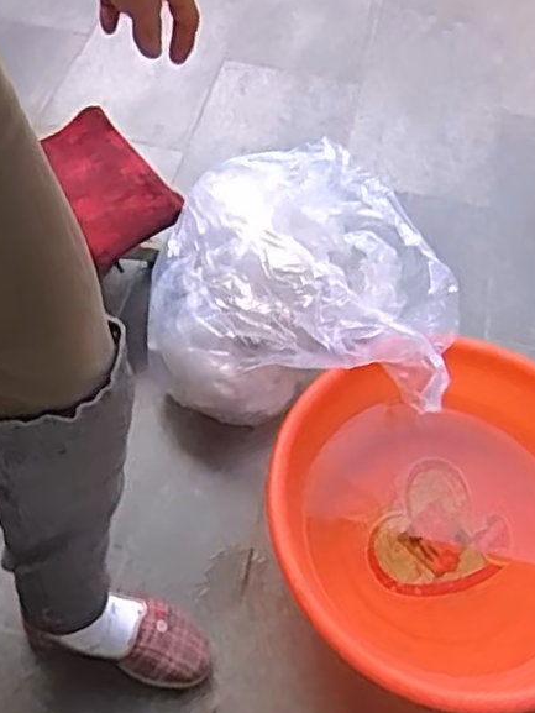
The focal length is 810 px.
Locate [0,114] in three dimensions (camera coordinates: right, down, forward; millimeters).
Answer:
(-181, -164, 546)

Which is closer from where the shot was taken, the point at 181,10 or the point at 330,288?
the point at 181,10

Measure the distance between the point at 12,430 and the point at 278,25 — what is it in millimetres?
1596

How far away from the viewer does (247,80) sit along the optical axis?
1.826m

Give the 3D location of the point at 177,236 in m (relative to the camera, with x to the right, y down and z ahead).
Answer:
(-0.140, -0.188, 1.257)

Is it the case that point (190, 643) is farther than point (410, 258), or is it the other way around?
point (410, 258)

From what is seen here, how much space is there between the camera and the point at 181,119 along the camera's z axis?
68.42 inches

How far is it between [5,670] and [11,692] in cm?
2.9

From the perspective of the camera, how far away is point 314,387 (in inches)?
42.17

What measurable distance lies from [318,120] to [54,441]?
1.218 metres

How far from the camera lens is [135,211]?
131.9cm

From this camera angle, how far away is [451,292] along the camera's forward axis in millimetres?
1151

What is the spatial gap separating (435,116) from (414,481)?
0.897m

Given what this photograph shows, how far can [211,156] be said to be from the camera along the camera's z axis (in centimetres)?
166.4

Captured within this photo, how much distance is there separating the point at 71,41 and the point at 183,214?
1.060 m

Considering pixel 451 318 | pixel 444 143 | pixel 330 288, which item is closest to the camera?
pixel 330 288

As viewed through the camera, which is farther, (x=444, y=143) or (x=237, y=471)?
(x=444, y=143)

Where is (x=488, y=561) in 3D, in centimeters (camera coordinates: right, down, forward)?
(31.0, 28.6, 114.4)

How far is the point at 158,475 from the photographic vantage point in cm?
124.0

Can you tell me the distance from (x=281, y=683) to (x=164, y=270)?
607mm

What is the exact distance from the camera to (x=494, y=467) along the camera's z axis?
1.236 meters

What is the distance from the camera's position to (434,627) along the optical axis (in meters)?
1.107

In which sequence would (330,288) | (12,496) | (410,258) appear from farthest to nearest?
(410,258) → (330,288) → (12,496)
